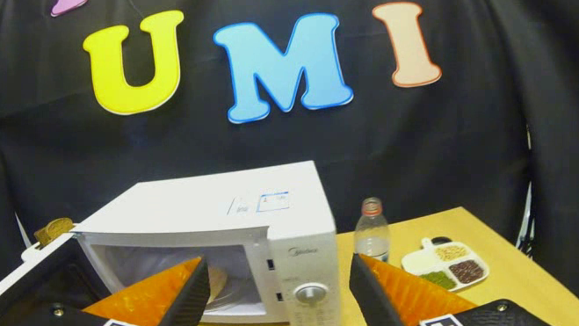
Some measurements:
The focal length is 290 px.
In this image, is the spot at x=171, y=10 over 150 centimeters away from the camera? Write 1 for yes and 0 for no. 0
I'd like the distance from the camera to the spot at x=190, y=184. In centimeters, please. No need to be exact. 53 centimeters
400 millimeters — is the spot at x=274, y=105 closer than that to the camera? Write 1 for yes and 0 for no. 0
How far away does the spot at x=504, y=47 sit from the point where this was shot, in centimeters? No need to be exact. 63 centimeters
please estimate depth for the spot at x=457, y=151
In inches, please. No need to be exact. 29 inches
